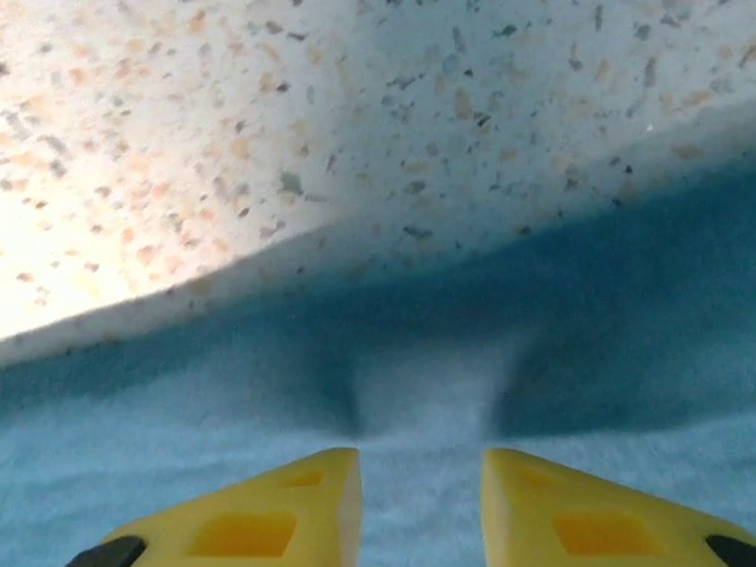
Where does the cloth at (675, 330) sit, left or right, with respect to the gripper? Tell me briefly.
Answer: The cloth at (675, 330)? right.
What's the approach distance from the fingertips to the cloth at (675, 330)? Tell me briefly.
Answer: Roughly 9 mm ahead of the tips.
Operator here: in the gripper camera, should I jog up or down to aim at the cloth at (675, 330)? Answer in a sentence.
Answer: The answer is up.
